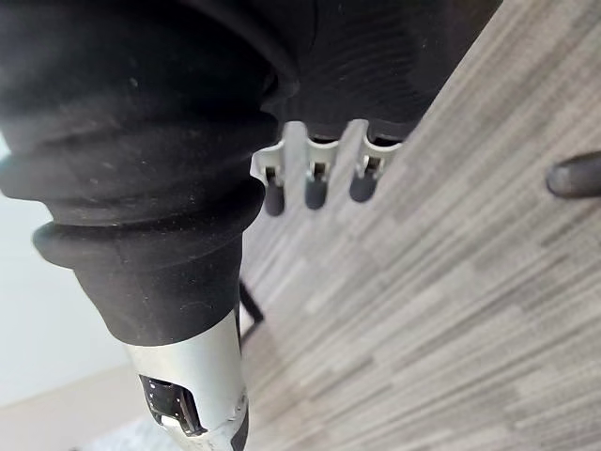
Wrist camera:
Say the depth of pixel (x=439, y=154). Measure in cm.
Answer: The depth is 54.6 centimeters.
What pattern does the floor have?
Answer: The floor has grey and beige wood-like streaks.
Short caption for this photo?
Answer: Robot parts above a streaked grey floor
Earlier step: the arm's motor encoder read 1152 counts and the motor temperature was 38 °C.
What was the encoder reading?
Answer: The encoder read 1152 counts.
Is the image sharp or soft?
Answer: Somewhat soft and blurry
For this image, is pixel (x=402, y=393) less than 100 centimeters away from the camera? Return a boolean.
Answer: True
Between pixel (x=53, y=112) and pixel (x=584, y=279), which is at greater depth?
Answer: My answer is pixel (x=584, y=279).
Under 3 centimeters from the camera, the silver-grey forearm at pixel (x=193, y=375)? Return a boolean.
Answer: False
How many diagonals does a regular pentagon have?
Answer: A regular pentagon has five diagonals.
